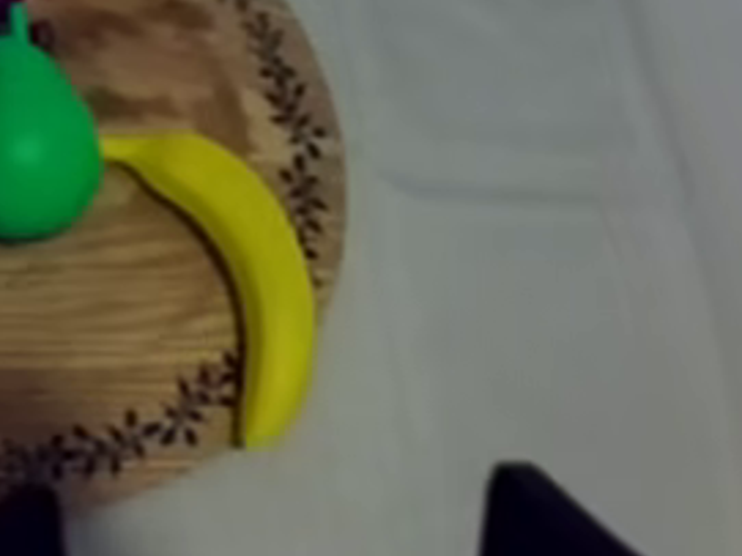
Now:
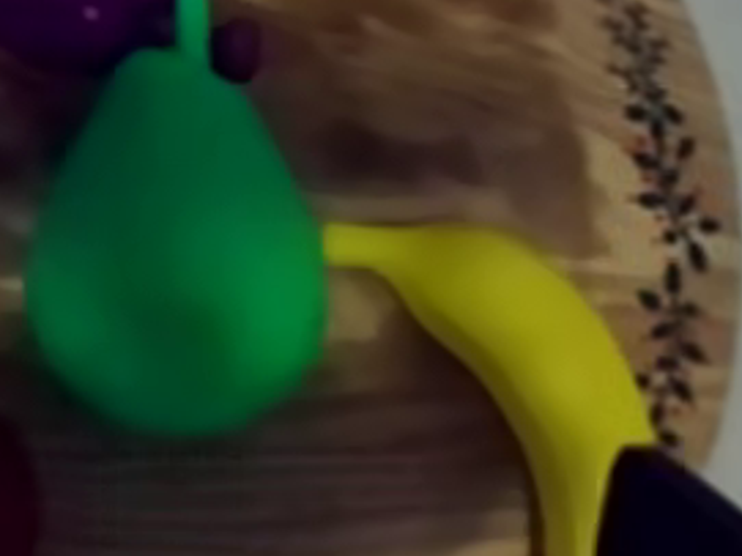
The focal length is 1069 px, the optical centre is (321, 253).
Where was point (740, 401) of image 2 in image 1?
[355, 235]
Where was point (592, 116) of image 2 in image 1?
[240, 77]
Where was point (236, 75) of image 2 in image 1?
[45, 48]
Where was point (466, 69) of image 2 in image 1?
[164, 55]
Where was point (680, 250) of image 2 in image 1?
[302, 147]
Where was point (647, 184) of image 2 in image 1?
[277, 111]
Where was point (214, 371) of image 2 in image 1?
[48, 187]
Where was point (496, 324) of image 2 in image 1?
[194, 177]
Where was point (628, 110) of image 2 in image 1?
[261, 72]
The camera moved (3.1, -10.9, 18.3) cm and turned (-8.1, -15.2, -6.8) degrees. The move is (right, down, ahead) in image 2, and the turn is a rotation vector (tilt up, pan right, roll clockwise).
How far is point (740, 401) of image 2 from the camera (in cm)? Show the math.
In image 1: (355, 235)
Lens distortion: too large to triangulate
Depth ≈ 28.7 cm
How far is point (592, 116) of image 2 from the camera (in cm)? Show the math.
In image 1: (240, 77)
Lens distortion: too large to triangulate
Depth ≈ 27.9 cm
